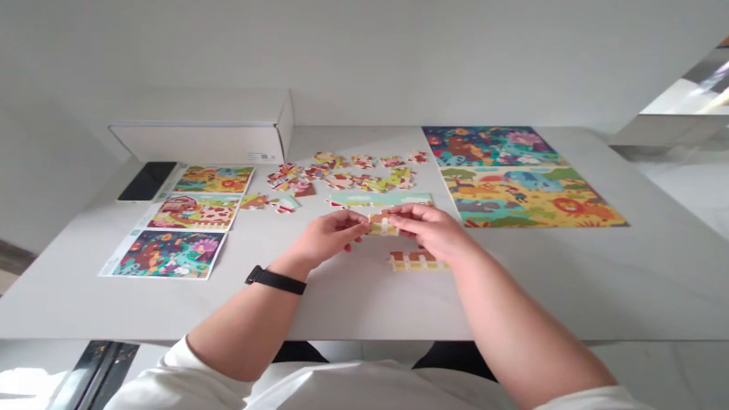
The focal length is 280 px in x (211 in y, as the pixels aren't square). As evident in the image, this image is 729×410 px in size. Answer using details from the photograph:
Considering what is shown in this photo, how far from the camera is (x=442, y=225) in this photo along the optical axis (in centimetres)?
42.6

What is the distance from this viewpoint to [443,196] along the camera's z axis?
0.624 metres

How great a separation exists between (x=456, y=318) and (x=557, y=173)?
54.3 cm

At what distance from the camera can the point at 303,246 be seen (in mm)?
391

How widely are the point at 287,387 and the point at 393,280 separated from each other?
272 mm

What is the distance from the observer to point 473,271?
0.389m

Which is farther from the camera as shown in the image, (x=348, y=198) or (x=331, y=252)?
(x=348, y=198)

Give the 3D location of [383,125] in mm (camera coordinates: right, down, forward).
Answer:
(48, -294, 831)

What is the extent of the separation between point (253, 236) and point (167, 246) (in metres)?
0.152

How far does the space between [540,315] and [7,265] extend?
108.8cm

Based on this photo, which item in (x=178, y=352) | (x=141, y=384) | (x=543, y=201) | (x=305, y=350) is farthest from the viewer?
(x=543, y=201)

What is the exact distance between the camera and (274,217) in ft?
1.778

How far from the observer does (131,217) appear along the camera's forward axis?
508 mm

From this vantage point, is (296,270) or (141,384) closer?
(141,384)

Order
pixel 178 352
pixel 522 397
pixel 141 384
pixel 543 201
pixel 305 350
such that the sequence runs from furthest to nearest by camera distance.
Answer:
pixel 543 201 > pixel 305 350 > pixel 522 397 > pixel 178 352 > pixel 141 384

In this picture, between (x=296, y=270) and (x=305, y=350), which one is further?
(x=305, y=350)

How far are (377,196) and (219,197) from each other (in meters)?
0.336

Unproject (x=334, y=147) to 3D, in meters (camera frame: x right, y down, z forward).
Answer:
(-0.082, -0.195, 0.744)

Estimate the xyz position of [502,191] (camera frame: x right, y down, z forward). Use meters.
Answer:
(0.293, -0.036, 0.653)

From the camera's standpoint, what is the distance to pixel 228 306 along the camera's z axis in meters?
0.317

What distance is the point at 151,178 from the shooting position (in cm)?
66.6

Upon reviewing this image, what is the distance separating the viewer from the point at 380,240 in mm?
513

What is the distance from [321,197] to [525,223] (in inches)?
16.12
